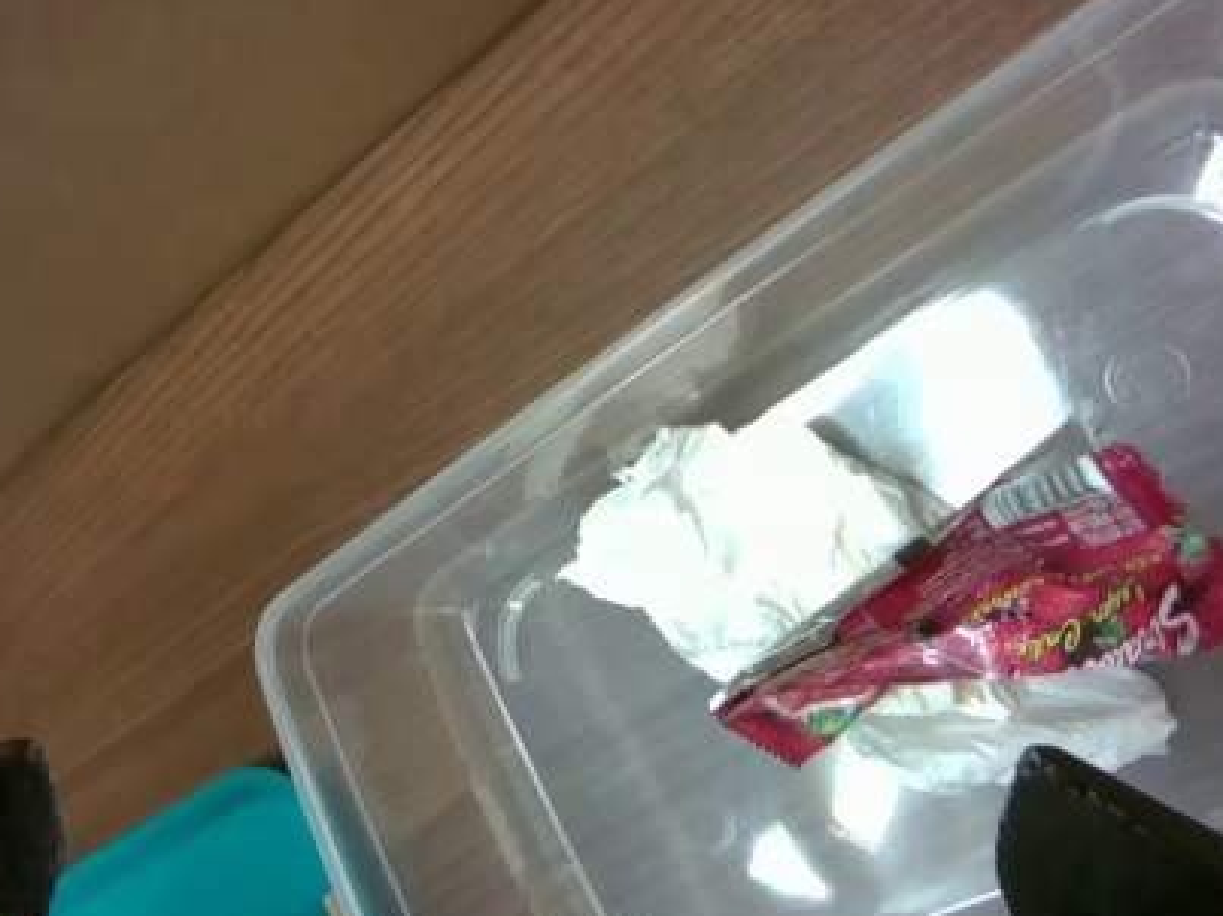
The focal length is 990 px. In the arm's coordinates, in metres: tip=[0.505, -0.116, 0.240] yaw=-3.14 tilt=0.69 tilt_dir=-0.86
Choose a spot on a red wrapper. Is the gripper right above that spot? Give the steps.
Red wrapper: pixel (1069, 580)
Going straight down, the gripper lands at: (862, 616)
Gap right in the picture ≈ 0.049 m
Gap up in the picture ≈ 0.011 m
Picture right, in the arm's axes = (cos(yaw), sin(yaw)) = (cos(-3.14), sin(-3.14)) = (-1.000, -0.002)
Picture up, in the arm's axes = (-sin(yaw), cos(yaw)) = (0.002, -1.000)
Move = gap right * picture right + gap up * picture up = 0.049 * (-1.000, -0.002) + 0.011 * (0.002, -1.000) = (-0.049, -0.011) m
Goal = tip + move = (0.505, -0.116) + (-0.049, -0.011) = (0.456, -0.127) m
Length of the move = sqrt((-0.049)^2 + (-0.011)^2) = 0.050 m
Lined up (within 0.02 m)? 0.050 >= 0.02, so no
